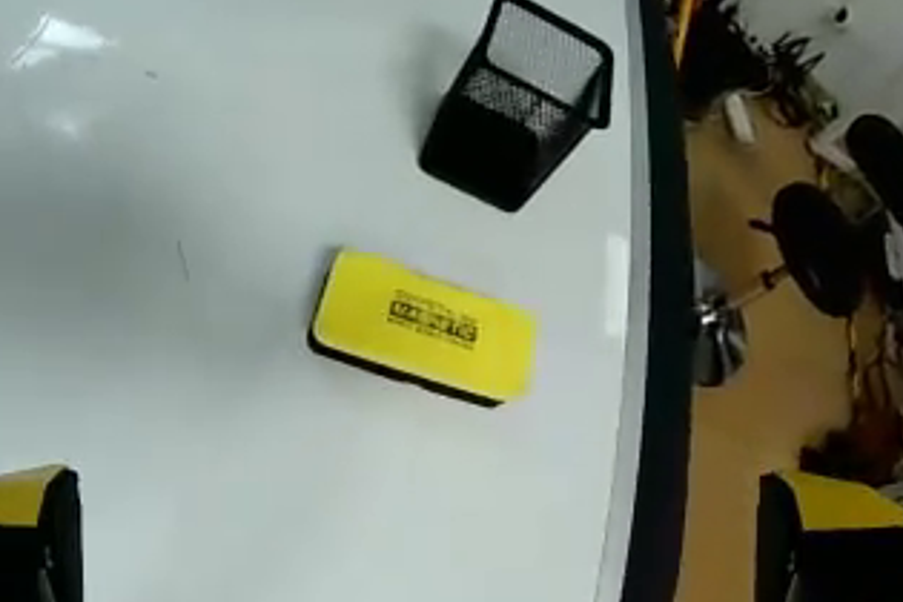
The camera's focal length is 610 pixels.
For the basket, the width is 7cm.
